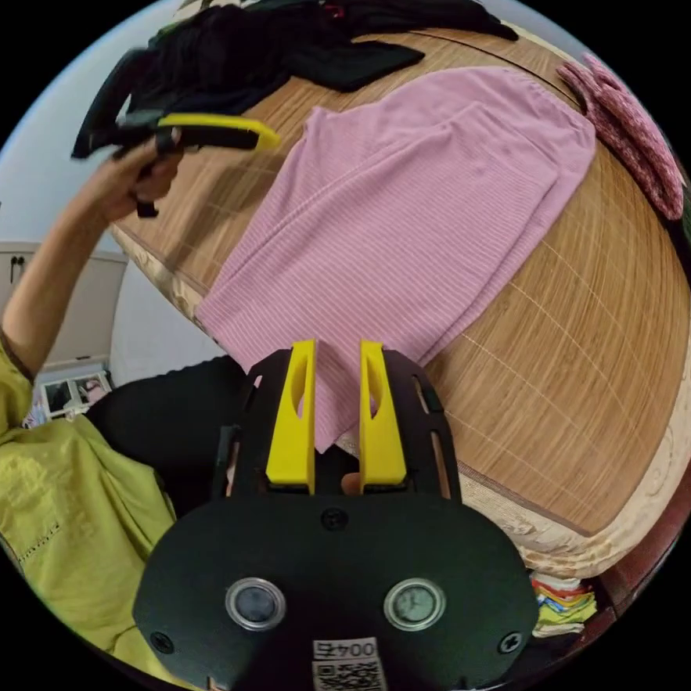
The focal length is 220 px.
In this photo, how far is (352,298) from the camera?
249mm

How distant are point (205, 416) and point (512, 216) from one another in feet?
1.817

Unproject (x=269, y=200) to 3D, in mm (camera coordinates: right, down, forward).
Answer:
(-110, -215, 272)

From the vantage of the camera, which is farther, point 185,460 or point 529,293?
point 185,460

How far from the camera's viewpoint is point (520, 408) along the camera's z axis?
233 mm

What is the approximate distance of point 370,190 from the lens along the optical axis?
235mm

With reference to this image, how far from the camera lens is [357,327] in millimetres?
252

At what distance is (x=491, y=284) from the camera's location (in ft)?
0.706

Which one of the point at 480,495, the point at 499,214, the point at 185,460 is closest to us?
the point at 499,214

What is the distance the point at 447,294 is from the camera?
8.87 inches

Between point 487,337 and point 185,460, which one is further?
point 185,460

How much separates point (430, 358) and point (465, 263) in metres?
0.117

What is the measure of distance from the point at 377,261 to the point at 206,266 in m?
0.296

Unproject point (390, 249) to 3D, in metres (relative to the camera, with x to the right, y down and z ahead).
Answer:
(0.054, -0.112, 0.240)

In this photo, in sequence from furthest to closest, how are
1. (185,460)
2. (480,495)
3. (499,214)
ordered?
(185,460) → (480,495) → (499,214)

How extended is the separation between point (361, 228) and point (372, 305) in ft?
0.321

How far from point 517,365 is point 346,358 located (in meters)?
0.224

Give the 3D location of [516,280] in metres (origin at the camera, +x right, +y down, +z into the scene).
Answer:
(0.220, -0.085, 0.226)

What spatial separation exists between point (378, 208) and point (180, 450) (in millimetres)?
519

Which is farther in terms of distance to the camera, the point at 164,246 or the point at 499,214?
the point at 164,246

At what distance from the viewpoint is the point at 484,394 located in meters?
0.243

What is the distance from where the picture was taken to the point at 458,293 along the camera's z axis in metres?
0.221

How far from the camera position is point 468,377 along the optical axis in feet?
0.810
